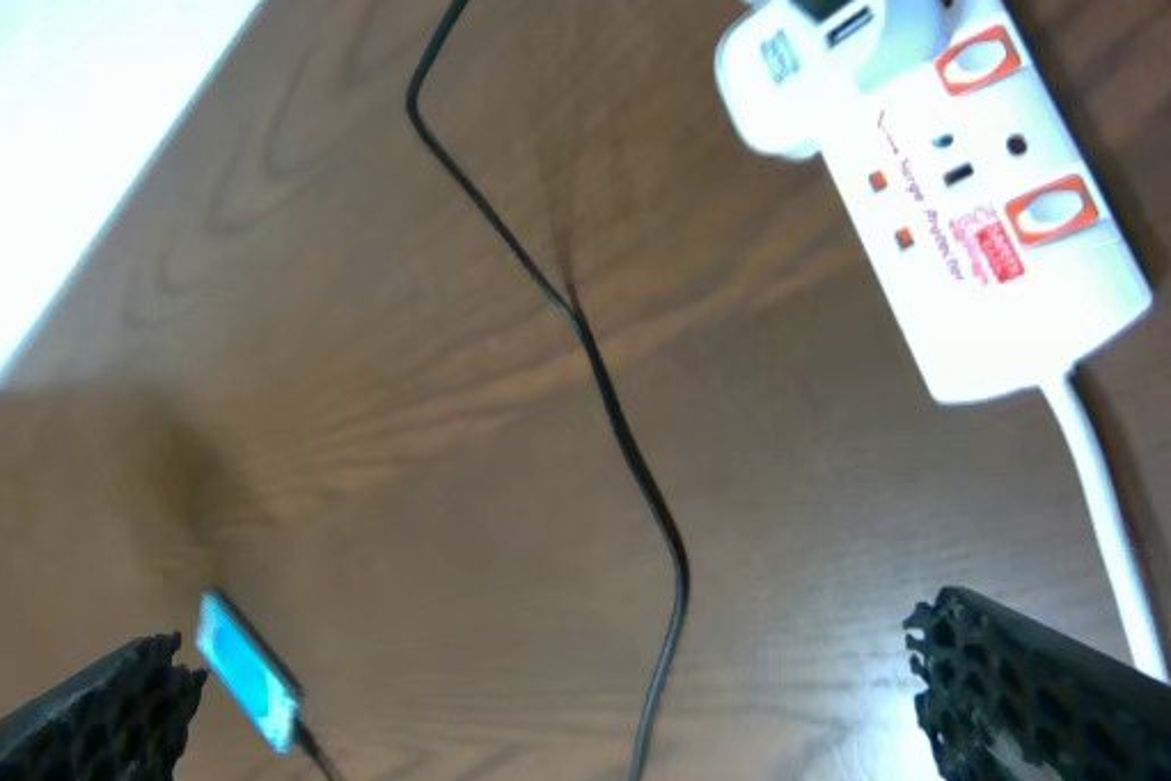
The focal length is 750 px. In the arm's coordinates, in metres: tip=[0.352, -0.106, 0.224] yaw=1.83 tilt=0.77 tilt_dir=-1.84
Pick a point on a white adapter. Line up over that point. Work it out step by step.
White adapter: pixel (883, 81)
Where the gripper would land: (934, 460)
Gap right in the picture ≈ -0.007 m
Gap up in the picture ≈ 0.124 m
Picture right, in the arm's axes = (cos(yaw), sin(yaw)) = (cos(1.83), sin(1.83)) = (-0.256, 0.967)
Picture up, in the arm's axes = (-sin(yaw), cos(yaw)) = (-0.967, -0.256)
Move = gap right × picture right + gap up × picture up = -0.007 × (-0.256, 0.967) + 0.124 × (-0.967, -0.256) = (-0.118, -0.039) m
Goal = tip + move = (0.352, -0.106) + (-0.118, -0.039) = (0.234, -0.145) m
Length of the move = √((-0.118)² + (-0.039)²) = 0.124 m
Lined up already (within 0.02 m)? 0.124 ≥ 0.02, so no
